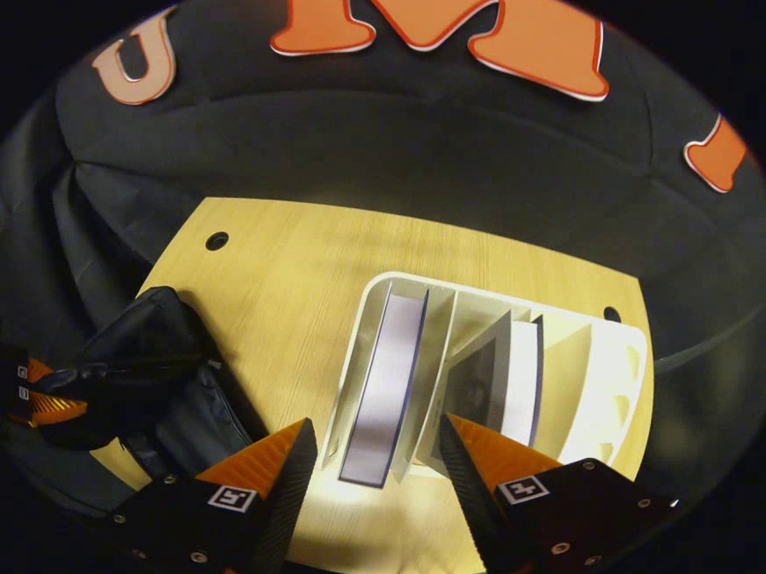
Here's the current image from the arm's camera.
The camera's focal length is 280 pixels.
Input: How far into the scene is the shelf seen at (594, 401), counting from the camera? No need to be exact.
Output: 22 cm.
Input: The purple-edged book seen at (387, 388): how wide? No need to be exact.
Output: 3 cm.
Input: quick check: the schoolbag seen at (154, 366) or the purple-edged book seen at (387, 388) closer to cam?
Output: The purple-edged book.
